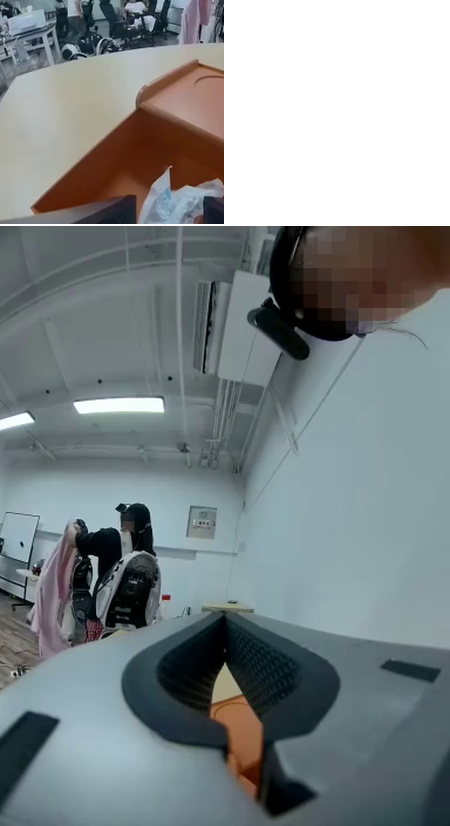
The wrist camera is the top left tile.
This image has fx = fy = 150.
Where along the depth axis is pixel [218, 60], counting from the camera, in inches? 16.7
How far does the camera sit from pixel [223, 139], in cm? 10.2
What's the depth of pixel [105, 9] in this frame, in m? 2.667
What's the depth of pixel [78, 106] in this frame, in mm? 304
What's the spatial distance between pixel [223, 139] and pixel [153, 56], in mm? 433
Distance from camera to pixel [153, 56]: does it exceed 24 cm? yes
